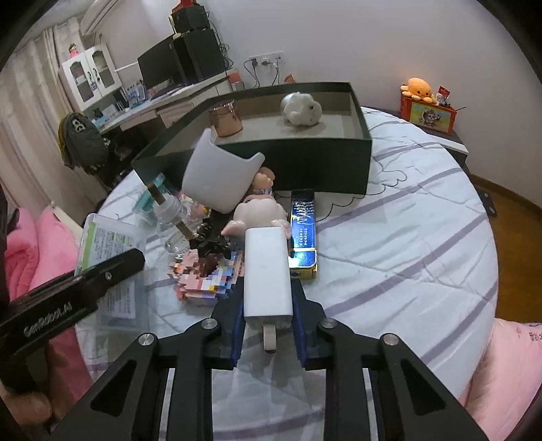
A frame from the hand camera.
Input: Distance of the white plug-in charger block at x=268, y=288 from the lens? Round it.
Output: 10 centimetres.
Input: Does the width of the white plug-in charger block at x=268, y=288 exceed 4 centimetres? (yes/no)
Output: No.
